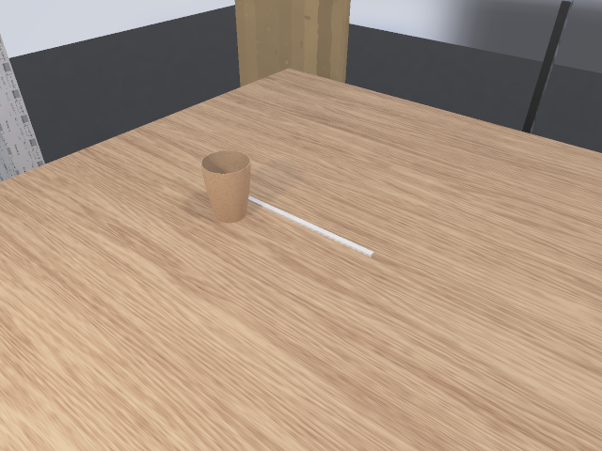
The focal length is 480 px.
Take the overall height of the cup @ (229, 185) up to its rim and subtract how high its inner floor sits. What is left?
10.2 cm
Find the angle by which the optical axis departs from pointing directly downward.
54°
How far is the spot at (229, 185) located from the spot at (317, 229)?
16.3 cm
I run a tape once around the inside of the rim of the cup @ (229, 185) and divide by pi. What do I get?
7.7 cm
